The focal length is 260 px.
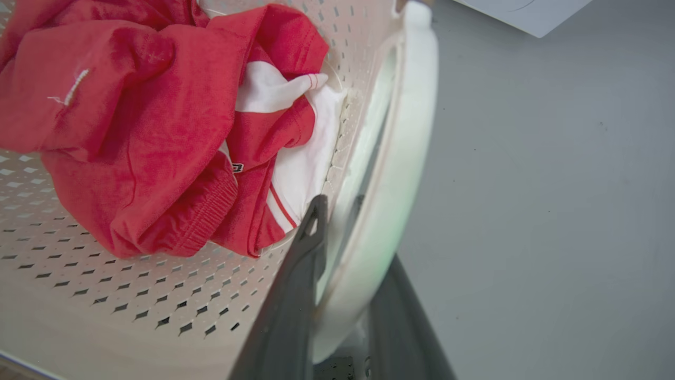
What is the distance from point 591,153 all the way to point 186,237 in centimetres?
55.0

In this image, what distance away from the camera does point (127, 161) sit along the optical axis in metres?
0.18

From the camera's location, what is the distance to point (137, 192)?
0.18 metres

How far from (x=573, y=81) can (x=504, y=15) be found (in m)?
0.16

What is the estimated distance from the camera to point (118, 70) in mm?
167

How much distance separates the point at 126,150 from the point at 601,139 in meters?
0.60

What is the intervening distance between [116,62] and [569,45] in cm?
58.4

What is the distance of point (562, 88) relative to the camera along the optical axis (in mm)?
395

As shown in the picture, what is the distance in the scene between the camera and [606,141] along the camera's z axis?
0.39 meters

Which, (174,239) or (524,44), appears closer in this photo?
(174,239)

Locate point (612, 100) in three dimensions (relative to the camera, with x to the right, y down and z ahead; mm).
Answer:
(436, -138, 387)

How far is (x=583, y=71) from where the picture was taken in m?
0.39

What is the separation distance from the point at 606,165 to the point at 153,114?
1.911ft

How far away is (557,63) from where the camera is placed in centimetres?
39.7

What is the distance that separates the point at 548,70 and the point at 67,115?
0.58 meters

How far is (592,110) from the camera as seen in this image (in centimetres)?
38.9

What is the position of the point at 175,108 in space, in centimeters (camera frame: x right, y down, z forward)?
(-11.4, -5.6, 18.3)

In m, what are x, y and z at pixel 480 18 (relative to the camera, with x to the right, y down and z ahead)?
(0.227, -0.265, 0.397)

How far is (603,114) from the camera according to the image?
1.272 ft
